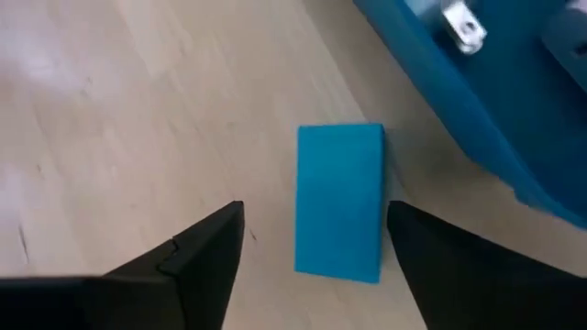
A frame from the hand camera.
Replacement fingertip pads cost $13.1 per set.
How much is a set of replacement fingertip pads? A set costs $13.1.
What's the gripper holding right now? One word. Nothing
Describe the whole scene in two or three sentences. The view looks down on a pale wood-grain surface with a blue rectangular block on it. Two black gripper fingers reach in from the bottom, one on either side of the block. At the upper right is part of a blue container with a whitish or metallic item and a dark item inside.
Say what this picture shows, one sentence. A blue rectangular block lies on a light wooden surface between two dark gripper fingers, with part of a blue container at the upper right.
What distance separates the flat blue block seen at <339, 202> from the camera? 11.4 centimetres
In the wrist camera image, what side-to-side and up-down translation aligns the tool tip with the flat blue block seen at <339, 202>? right 0.8 centimetres / up 0.2 centimetres
